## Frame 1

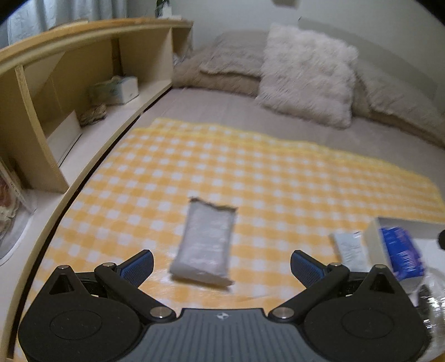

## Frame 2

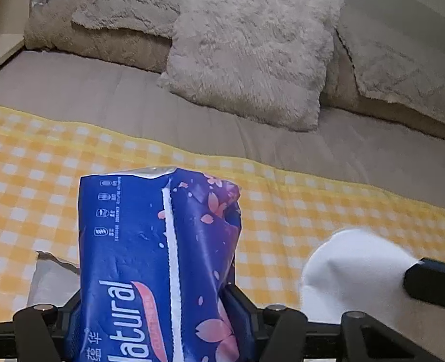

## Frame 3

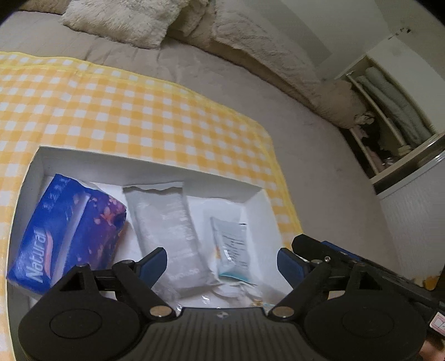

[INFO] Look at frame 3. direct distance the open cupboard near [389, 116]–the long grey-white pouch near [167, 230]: 148.7 cm
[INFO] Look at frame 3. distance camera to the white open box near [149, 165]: 22.4 cm
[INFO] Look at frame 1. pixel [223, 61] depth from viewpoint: 66.0 cm
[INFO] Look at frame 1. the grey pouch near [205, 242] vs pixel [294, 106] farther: Pixel [294, 106]
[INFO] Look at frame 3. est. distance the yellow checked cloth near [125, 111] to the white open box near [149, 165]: 15.3 cm
